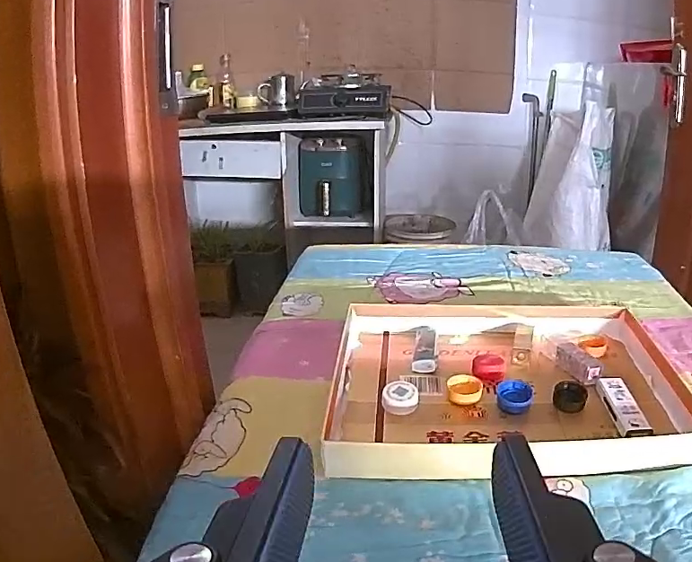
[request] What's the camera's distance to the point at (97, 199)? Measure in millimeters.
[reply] 307 mm.
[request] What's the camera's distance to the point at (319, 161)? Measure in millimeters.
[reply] 1961 mm.
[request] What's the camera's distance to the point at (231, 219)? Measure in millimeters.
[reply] 2254 mm.
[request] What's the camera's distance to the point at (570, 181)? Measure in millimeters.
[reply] 1542 mm.
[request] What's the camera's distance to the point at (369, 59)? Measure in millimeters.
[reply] 2183 mm.
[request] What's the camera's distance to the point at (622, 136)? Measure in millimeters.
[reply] 1688 mm.
